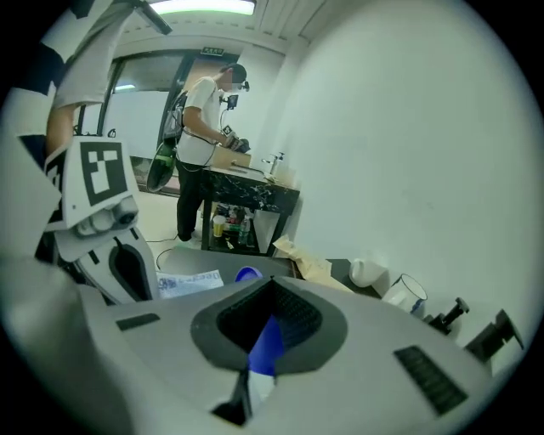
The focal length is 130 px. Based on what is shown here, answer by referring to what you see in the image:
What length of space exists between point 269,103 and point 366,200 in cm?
162.1

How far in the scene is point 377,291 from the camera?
24.8cm

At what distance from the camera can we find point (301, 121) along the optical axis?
2.706 feet

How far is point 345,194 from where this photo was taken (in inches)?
16.52

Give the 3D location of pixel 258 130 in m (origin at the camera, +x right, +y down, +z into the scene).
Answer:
(-0.169, -1.041, 1.399)

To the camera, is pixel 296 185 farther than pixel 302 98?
No

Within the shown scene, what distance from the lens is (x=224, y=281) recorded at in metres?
0.194

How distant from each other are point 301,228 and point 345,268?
1.111 ft

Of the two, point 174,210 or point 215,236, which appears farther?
point 174,210

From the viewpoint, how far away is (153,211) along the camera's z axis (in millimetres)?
1335

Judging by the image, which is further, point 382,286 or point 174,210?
point 174,210

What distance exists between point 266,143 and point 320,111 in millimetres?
934

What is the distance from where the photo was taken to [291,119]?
1003mm

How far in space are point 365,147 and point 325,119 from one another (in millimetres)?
364

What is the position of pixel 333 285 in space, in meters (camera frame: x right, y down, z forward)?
(0.122, 0.141, 0.223)

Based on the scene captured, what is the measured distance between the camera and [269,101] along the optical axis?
1242 mm

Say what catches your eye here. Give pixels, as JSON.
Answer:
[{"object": "ceiling strip light", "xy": [201, 8]}]

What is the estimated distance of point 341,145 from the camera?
455 millimetres
